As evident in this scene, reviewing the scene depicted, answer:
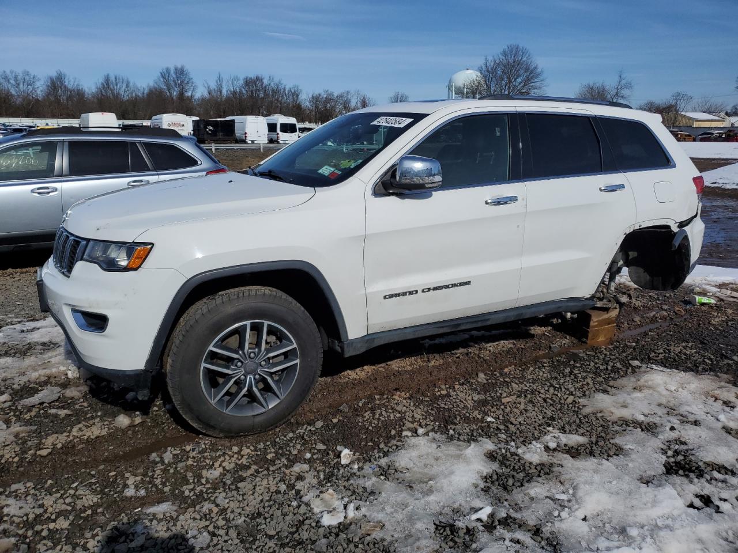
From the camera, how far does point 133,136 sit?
24.3 feet

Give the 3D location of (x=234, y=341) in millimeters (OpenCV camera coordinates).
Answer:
(-758, 370, 3256)

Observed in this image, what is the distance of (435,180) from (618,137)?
6.63 ft

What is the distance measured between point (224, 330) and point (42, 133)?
5.54 m

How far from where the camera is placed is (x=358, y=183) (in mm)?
3445

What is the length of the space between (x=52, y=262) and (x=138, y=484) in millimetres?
1503

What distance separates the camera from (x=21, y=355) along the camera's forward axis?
4.45m

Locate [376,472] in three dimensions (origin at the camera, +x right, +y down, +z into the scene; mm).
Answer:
(38, 1037, 3043)

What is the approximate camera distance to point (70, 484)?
2.93 metres

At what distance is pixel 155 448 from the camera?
3.27 metres

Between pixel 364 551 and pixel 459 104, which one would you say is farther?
pixel 459 104

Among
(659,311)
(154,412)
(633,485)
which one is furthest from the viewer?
(659,311)

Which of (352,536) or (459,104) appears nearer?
(352,536)

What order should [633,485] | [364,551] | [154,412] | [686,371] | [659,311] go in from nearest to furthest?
[364,551], [633,485], [154,412], [686,371], [659,311]

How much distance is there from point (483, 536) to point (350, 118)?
10.1 feet

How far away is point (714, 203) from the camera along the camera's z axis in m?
15.6

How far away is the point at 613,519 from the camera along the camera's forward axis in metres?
2.68

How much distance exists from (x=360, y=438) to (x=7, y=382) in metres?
2.54

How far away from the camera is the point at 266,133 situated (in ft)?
159

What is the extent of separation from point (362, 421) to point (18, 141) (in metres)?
5.86

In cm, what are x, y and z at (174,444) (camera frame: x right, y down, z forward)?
(-112, 97, 331)

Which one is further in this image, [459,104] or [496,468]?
[459,104]

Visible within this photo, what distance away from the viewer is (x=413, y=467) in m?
3.09
